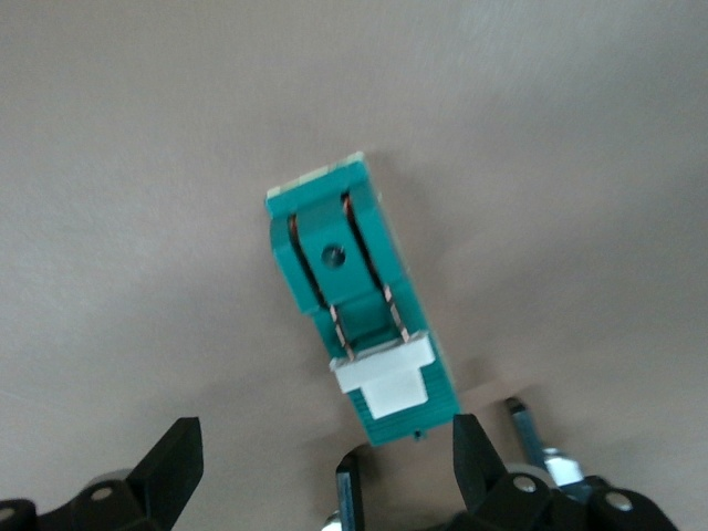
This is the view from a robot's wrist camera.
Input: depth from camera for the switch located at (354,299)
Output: 15.8 cm
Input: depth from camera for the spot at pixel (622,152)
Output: 18.3 cm
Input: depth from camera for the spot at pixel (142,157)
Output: 19.2 cm
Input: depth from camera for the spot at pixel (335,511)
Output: 22.9 cm
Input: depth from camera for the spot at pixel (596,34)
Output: 17.3 cm
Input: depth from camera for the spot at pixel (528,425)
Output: 19.9 cm
